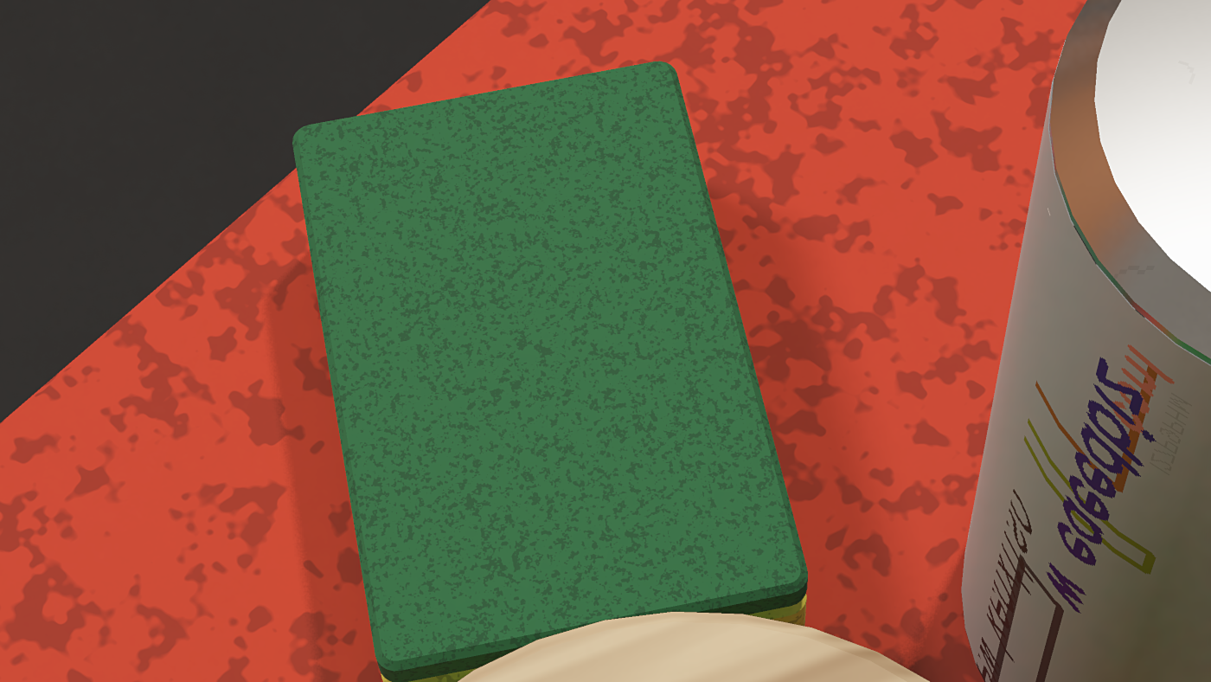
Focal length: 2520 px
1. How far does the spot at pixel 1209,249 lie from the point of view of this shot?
approximately 9.7 inches
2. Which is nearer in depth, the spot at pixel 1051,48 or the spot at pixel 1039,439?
the spot at pixel 1039,439
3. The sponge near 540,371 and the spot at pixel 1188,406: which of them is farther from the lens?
the sponge near 540,371
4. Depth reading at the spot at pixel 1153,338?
approximately 9.8 inches
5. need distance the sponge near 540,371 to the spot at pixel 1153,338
approximately 4.7 inches
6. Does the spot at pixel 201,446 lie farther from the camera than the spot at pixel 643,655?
yes
